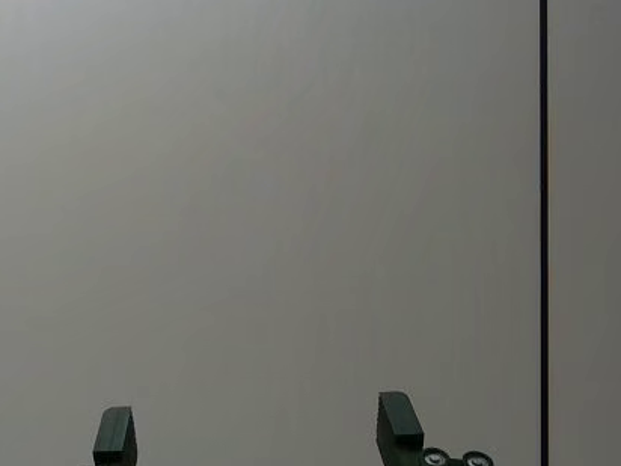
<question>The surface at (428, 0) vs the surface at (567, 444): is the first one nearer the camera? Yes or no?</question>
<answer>no</answer>
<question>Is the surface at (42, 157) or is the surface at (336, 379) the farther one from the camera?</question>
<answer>surface at (42, 157)</answer>
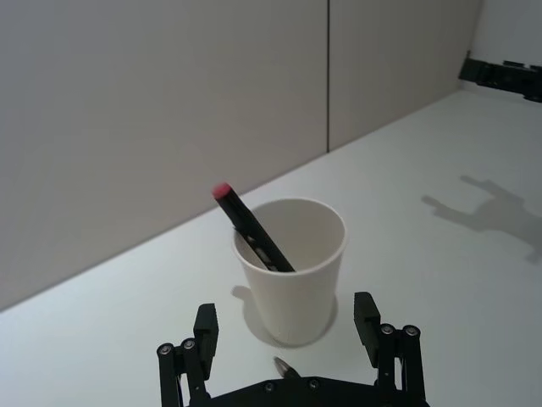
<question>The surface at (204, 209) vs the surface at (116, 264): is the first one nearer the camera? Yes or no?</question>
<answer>no</answer>
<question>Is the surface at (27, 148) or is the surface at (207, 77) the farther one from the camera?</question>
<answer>surface at (207, 77)</answer>
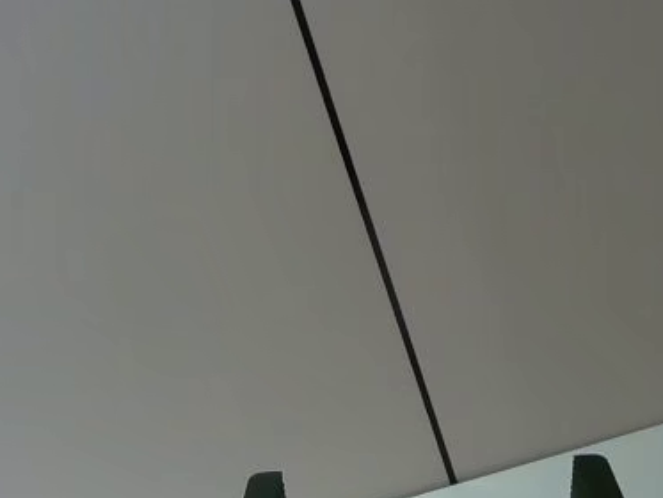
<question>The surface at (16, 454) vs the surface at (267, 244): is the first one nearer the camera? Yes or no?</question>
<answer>no</answer>
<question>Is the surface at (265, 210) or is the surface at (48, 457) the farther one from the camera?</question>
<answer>surface at (48, 457)</answer>
